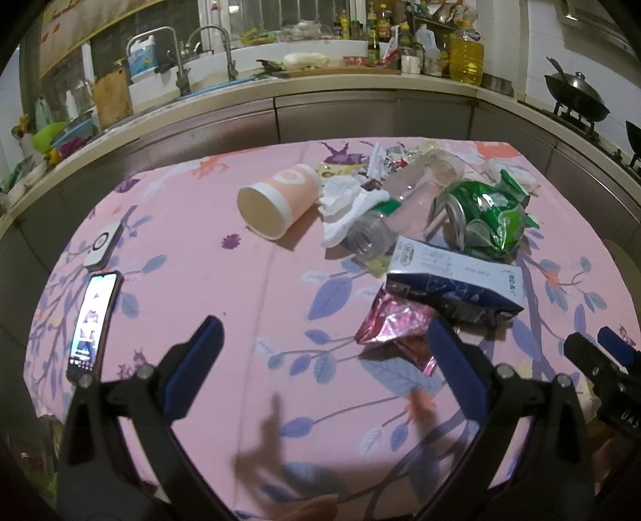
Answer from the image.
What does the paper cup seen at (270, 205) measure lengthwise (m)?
0.097 m
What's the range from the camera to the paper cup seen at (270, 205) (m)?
0.234 m
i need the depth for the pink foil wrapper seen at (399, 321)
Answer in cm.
16.7 cm
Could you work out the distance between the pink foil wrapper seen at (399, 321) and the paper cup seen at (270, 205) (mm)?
157 mm
